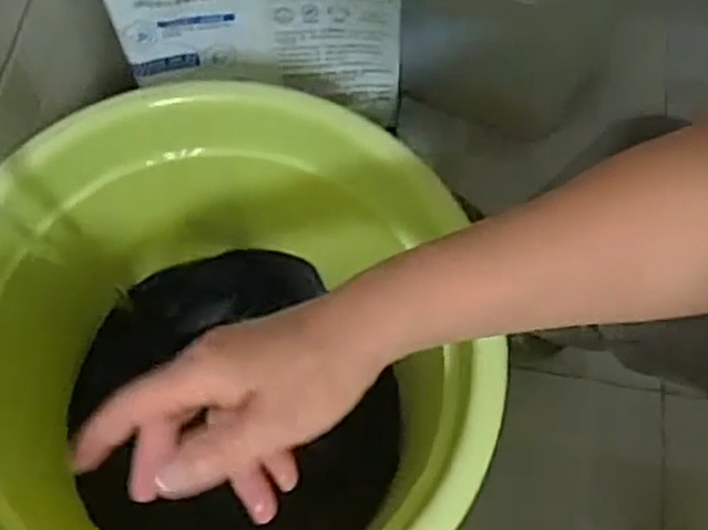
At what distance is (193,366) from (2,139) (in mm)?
333

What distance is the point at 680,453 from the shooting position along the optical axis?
2.728 ft

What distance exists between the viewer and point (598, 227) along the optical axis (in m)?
0.364

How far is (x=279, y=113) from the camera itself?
1.880 ft

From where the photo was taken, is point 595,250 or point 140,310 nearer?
point 595,250

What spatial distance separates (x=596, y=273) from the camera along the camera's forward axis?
370 mm

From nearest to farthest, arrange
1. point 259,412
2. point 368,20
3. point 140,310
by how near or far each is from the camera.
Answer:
1. point 259,412
2. point 140,310
3. point 368,20

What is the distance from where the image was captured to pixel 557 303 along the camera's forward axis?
381 mm

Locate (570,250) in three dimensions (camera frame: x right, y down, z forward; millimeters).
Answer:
(94, -6, 367)

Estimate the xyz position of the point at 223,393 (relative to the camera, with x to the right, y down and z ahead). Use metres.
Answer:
(-0.057, 0.056, 0.361)

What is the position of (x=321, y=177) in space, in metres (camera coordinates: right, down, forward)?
(-0.024, -0.065, 0.617)

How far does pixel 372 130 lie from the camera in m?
0.563

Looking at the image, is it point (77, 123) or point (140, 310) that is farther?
point (140, 310)

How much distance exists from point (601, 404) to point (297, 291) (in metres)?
0.331

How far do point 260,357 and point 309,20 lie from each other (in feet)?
1.593

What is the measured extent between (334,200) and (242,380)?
0.291m

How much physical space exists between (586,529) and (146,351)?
1.506ft

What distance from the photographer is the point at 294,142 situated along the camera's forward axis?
59.5cm

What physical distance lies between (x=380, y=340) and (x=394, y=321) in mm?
10

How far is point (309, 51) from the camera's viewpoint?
798 millimetres

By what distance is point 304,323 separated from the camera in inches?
14.61

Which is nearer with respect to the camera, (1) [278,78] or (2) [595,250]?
(2) [595,250]

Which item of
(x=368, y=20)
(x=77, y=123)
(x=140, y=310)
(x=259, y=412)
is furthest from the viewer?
(x=368, y=20)
